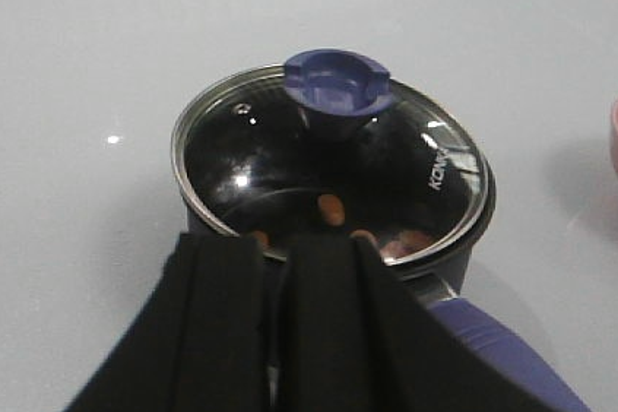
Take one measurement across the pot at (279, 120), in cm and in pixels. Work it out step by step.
Real span ≈ 17.6 cm
Opposite edges: (173, 133), (494, 186)
Span in the image = sqrt((494 - 173)^2 + (186 - 133)^2) = 325 px
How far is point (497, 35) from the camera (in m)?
0.71
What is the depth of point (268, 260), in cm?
28.9
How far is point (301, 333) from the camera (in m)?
0.09
